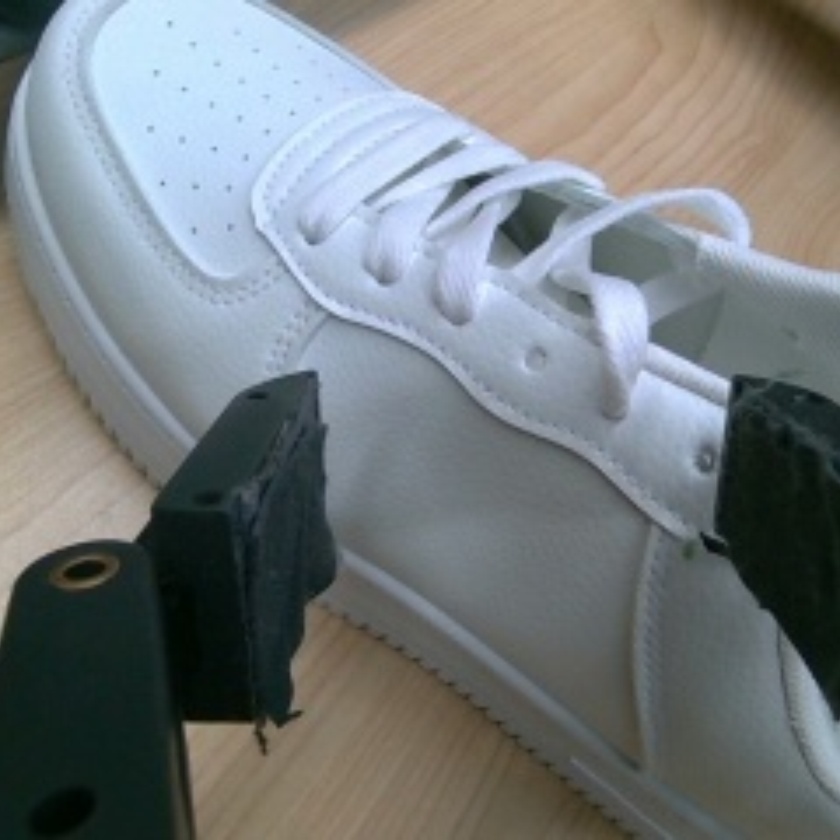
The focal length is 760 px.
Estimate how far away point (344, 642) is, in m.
0.180
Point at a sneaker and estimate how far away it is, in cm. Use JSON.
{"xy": [281, 222], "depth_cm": 14.5}
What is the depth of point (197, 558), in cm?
7.2
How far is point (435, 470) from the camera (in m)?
0.140
